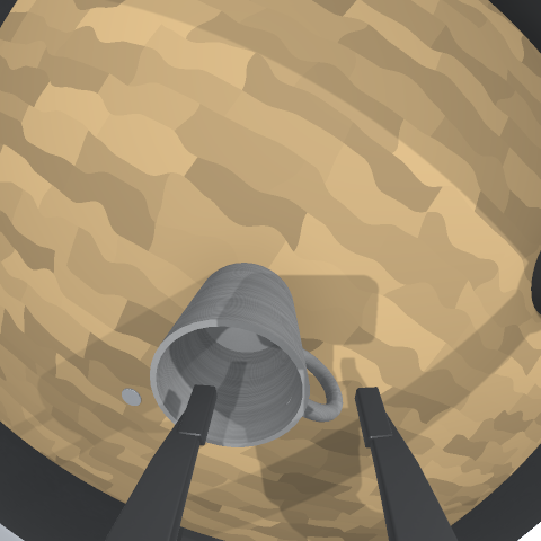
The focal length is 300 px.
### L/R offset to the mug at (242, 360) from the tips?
3.1 cm left

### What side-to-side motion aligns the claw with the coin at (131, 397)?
13.9 cm left

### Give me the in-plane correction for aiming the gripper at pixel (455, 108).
12.9 cm right / 14.3 cm up

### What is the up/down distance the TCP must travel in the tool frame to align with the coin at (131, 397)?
9.7 cm down

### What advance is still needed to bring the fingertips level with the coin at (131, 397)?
7.4 cm

